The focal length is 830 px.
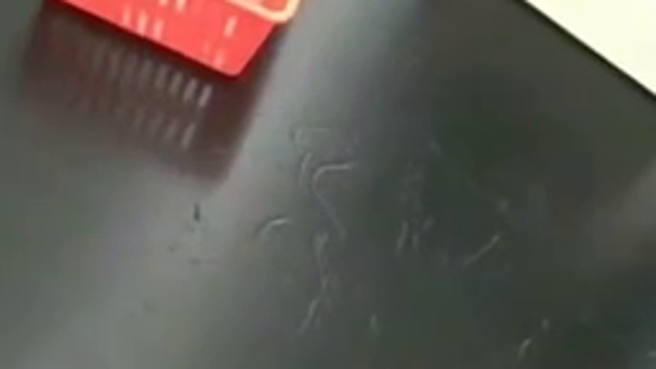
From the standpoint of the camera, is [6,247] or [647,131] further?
[647,131]

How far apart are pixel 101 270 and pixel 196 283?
36 millimetres

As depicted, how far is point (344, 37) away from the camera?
42.1cm

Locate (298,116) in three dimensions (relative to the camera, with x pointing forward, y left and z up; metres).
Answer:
(0.384, 0.013, 0.030)

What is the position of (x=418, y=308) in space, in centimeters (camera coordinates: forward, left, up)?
(35.0, -3.8, -5.3)

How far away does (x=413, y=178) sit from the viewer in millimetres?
387

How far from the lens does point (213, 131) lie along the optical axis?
364 millimetres

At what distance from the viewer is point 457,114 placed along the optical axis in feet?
1.375

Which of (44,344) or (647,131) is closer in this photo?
(44,344)

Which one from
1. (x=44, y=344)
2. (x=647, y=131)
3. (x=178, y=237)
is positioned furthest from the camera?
(x=647, y=131)

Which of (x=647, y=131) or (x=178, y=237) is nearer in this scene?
(x=178, y=237)

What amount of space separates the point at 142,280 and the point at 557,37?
0.283 m

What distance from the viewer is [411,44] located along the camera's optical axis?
434 mm

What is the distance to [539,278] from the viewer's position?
1.249ft

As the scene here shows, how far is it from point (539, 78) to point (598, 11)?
4.9 centimetres

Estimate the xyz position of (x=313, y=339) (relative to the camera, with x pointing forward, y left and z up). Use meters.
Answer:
(0.325, 0.005, -0.061)

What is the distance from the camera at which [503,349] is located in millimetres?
353

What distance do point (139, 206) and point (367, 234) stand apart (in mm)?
97

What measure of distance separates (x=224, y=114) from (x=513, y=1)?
0.652 feet

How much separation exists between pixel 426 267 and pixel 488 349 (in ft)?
0.144

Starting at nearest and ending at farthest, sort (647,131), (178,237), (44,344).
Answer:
(44,344) < (178,237) < (647,131)

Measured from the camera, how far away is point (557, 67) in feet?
1.525

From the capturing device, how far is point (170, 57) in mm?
378
